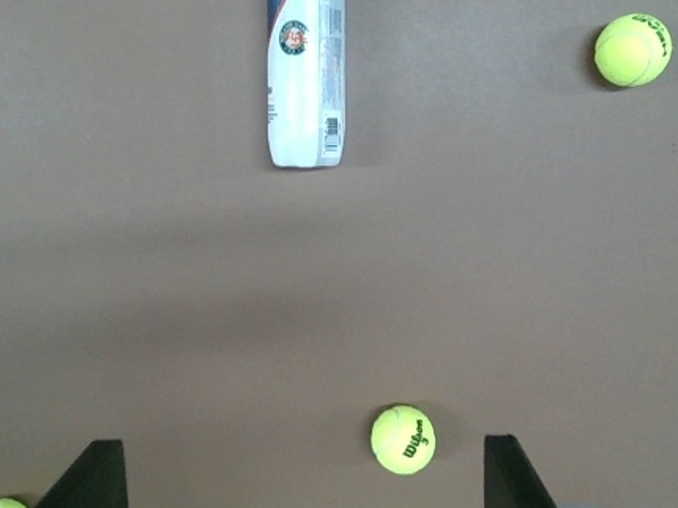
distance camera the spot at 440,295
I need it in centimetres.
65.5 cm.
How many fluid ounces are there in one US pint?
16 US fluid ounces
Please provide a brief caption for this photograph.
Sports items on a plain surface
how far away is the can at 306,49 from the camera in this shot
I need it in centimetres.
53.7 cm.
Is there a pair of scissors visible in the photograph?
No, there is not.
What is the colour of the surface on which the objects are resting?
The surface is greyish brown.
